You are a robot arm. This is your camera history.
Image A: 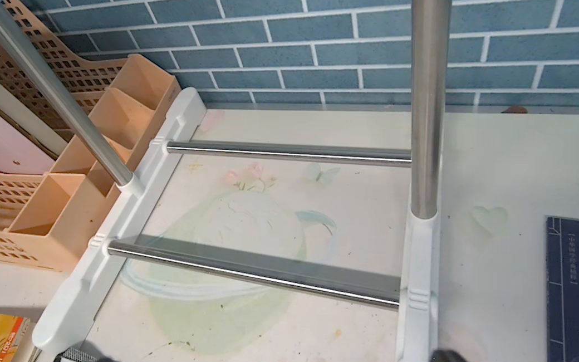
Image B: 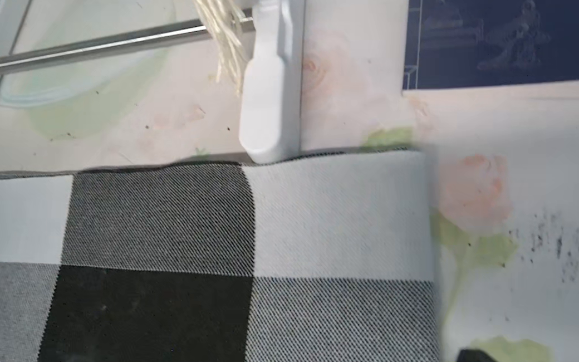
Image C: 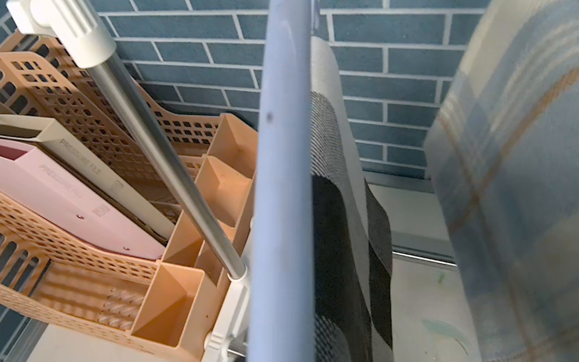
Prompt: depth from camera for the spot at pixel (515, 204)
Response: 236 mm from the camera.

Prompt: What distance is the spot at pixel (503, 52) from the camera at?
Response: I'd say 241 mm.

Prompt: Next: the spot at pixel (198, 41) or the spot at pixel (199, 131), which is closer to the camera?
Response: The spot at pixel (198, 41), it seems.

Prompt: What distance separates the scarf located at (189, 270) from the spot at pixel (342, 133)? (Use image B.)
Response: About 148 mm apart.

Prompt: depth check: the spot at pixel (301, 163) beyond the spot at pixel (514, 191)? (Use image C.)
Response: no

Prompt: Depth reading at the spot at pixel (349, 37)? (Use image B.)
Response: Maybe 309 mm.

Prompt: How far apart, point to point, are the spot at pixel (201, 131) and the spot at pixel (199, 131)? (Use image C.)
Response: Roughly 6 mm.

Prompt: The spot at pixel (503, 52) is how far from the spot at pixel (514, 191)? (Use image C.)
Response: approx 82 mm

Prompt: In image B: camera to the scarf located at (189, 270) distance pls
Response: It's 277 mm away.

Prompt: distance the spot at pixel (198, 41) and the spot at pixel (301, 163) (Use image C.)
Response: ~491 mm

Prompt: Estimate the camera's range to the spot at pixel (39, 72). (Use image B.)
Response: Estimated at 406 mm.

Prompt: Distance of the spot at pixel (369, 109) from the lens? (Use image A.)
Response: 581 mm, roughly.

